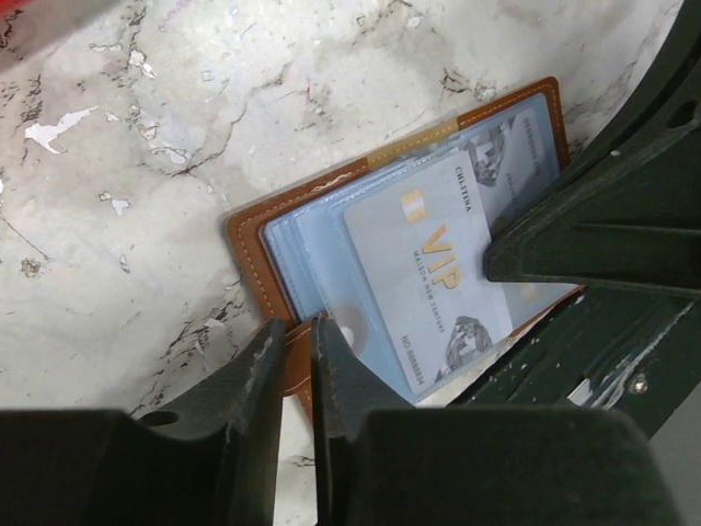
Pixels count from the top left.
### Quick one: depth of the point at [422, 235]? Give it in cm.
I'd estimate 18.5 centimeters.

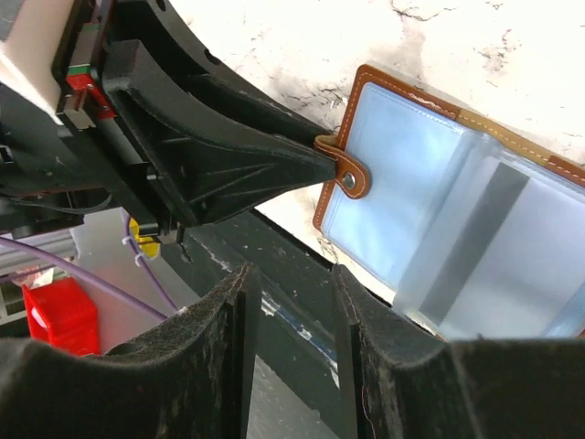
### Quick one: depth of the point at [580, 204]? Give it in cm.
I'd estimate 14.5 centimeters.

